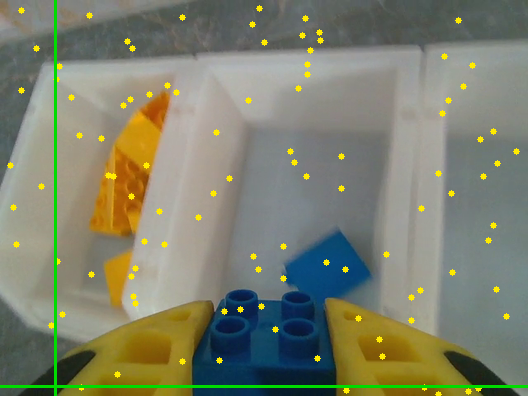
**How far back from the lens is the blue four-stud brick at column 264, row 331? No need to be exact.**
~8 centimetres.

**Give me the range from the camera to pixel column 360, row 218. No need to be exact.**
~21 centimetres.

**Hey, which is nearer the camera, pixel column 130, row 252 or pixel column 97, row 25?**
Pixel column 130, row 252.

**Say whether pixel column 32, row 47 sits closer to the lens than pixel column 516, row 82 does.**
No.

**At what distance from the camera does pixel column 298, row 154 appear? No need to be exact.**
~24 centimetres.

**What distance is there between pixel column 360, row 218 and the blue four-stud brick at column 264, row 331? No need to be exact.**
~15 centimetres.

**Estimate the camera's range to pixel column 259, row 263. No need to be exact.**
~22 centimetres.

